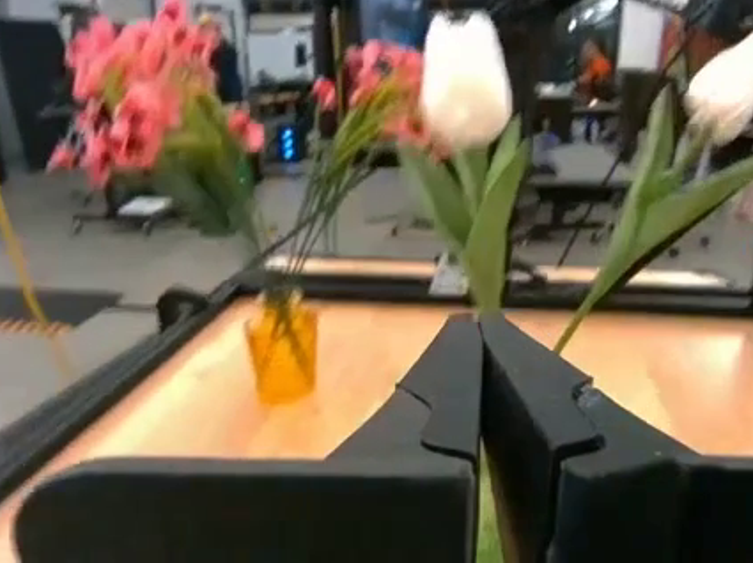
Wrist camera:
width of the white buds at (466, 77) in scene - 34 millimeters
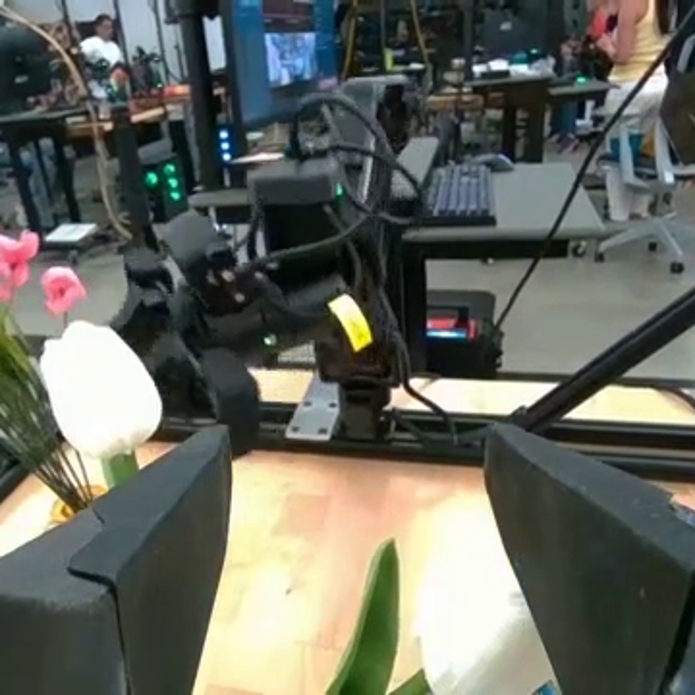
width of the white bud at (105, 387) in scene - 35 millimeters
